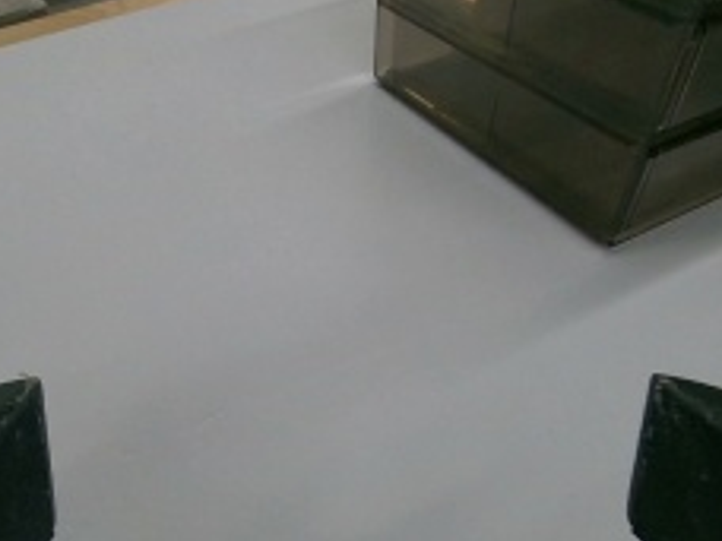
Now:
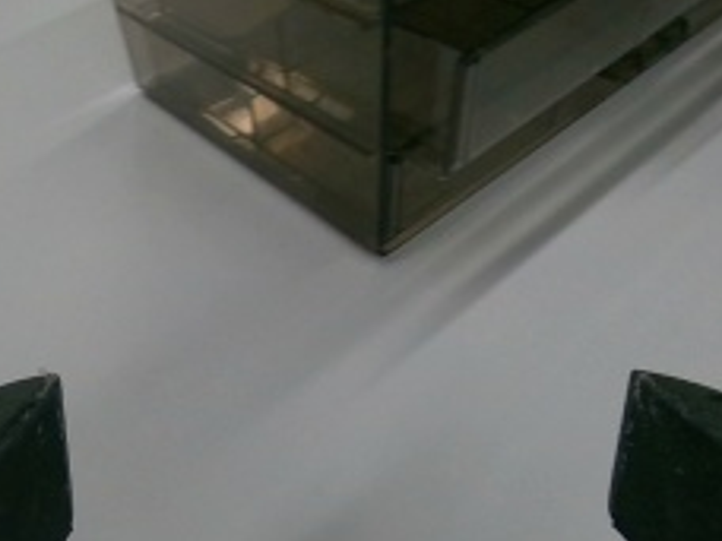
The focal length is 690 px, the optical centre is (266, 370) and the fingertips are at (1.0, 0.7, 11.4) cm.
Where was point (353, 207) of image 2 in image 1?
[592, 199]
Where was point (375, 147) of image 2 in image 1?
[639, 137]
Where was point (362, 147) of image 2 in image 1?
[625, 137]
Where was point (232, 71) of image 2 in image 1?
[494, 62]
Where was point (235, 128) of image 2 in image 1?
[477, 119]
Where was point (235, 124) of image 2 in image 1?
[478, 116]
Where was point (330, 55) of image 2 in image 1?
[614, 49]
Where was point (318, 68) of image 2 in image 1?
[595, 60]
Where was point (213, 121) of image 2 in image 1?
[453, 112]
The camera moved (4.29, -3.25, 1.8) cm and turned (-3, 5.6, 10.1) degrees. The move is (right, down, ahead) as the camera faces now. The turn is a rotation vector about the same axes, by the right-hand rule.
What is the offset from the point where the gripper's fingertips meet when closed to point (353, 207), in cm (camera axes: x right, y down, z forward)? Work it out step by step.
Same point in image 1: (592, 199)
Lens distortion: small
With the camera's turn undone = (592, 199) rotated by (3, -5.6, -10.1) degrees = (481, 120)
Disparity in x = 481 - 353 = 128 px
Pixels from centre = 481 - 266 = 215 px
Depth = (focal length * move right - pixels from centre * move ahead) / disparity = (690 * 4.29 - 215 * 1.8) / 128 = (2960.1 - 387) / 128 = 2573.1 / 128 = 20.1 cm
Right of the camera = (x - centre x) * depth / focal length = (353 - 266) * 20.1 / 690 = 2.5 cm
Down from the camera = (y - centre y) * depth / focal length = (207 - 370) * 20.1 / 690 = -4.7 cm
Offset = (right, down, depth) - fingertips = (2.5, -4.7, 20.1) - (1.0, 0.7, 11.4) = (1.5, -5.4, 8.7) cm
Between the fingers? no
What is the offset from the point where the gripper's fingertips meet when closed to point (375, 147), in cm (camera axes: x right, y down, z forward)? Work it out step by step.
Same point in image 1: (639, 137)
Lens distortion: small
With the camera's turn undone = (639, 137) rotated by (3, -5.6, -10.1) degrees = (515, 52)
Disparity in x = 515 - 375 = 140 px
Pixels from centre = 515 - 266 = 249 px
Depth = (focal length * move right - pixels from centre * move ahead) / disparity = (690 * 4.29 - 249 * 1.8) / 140 = (2960.1 - 448.2) / 140 = 2511.9 / 140 = 17.9 cm
Right of the camera = (x - centre x) * depth / focal length = (375 - 266) * 17.9 / 690 = 2.8 cm
Down from the camera = (y - centre y) * depth / focal length = (147 - 370) * 17.9 / 690 = -5.8 cm
Offset = (right, down, depth) - fingertips = (2.8, -5.8, 17.9) - (1.0, 0.7, 11.4) = (1.8, -6.5, 6.5) cm
Between the fingers? no
